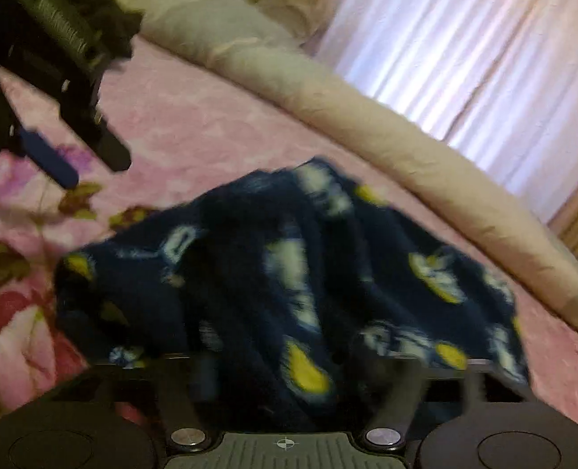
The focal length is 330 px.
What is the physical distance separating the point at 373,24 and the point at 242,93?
54.25 inches

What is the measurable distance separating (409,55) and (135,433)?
2.057 meters

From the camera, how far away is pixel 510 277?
2.214 ft

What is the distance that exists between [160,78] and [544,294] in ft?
3.382

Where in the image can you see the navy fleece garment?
(286, 265)

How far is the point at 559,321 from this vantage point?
25.81 inches

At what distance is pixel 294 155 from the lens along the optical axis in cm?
56.7

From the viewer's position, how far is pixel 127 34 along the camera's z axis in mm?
486

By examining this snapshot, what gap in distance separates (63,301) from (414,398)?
6.33 inches

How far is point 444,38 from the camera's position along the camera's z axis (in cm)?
149.8

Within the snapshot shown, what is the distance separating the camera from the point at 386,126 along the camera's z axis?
2.498 feet

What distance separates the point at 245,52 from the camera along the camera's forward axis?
2.679ft

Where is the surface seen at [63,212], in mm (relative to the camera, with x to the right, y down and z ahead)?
(-163, -19, 200)

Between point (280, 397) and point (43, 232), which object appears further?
point (43, 232)

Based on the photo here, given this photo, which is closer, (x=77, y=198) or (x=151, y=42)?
(x=77, y=198)

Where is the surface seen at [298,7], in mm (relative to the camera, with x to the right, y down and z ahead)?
(72, -1443, 1734)

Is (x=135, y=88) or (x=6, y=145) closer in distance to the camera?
(x=6, y=145)

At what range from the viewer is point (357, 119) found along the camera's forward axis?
29.48 inches
